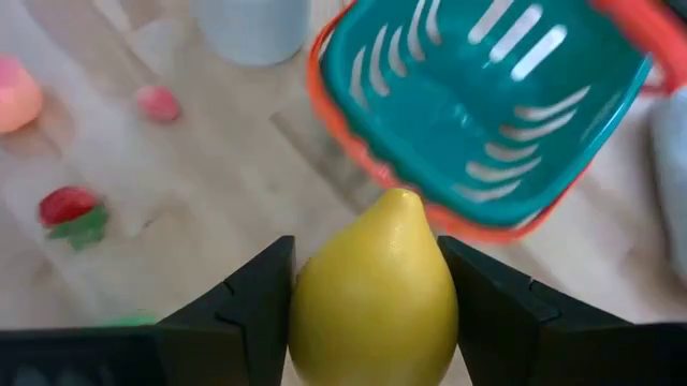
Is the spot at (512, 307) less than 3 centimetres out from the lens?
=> no
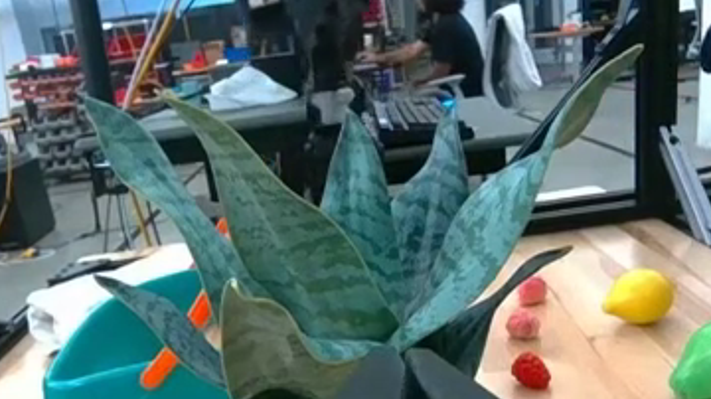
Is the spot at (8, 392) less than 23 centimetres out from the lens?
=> no
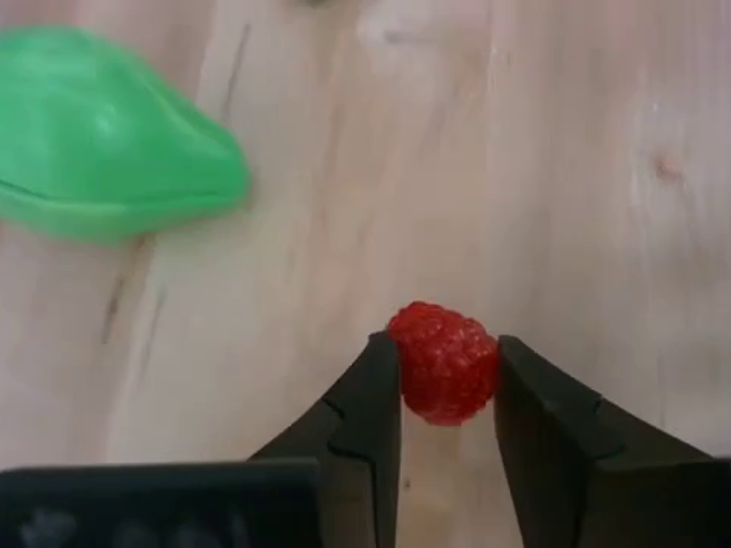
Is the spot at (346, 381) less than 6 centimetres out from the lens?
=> no
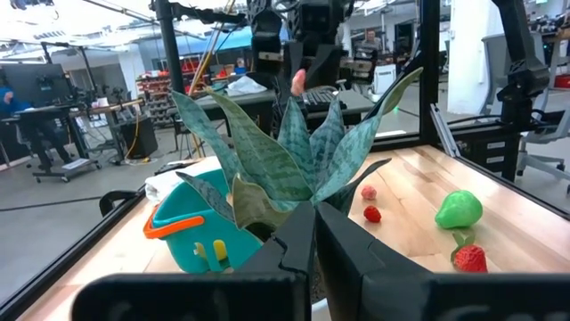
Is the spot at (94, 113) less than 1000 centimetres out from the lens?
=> yes
